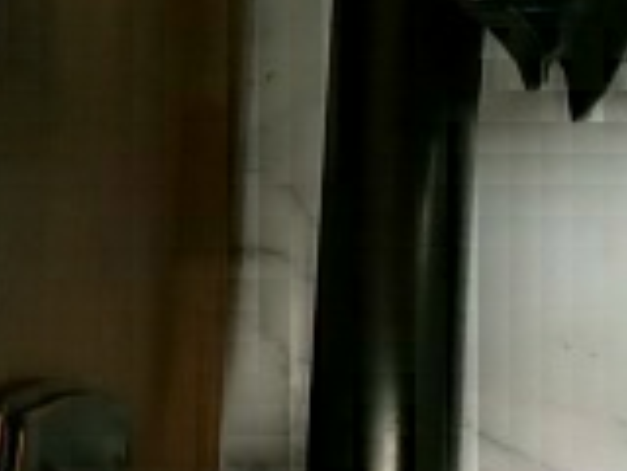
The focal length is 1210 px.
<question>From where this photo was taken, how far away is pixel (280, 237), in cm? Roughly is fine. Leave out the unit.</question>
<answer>25</answer>
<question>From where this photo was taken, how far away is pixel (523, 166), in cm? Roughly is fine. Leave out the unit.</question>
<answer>24</answer>
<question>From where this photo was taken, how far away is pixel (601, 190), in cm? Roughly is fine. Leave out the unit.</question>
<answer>24</answer>
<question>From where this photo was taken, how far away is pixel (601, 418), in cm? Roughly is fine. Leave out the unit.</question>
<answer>23</answer>
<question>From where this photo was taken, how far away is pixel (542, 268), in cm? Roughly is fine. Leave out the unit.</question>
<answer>24</answer>
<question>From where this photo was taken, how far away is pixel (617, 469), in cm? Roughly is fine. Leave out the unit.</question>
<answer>23</answer>
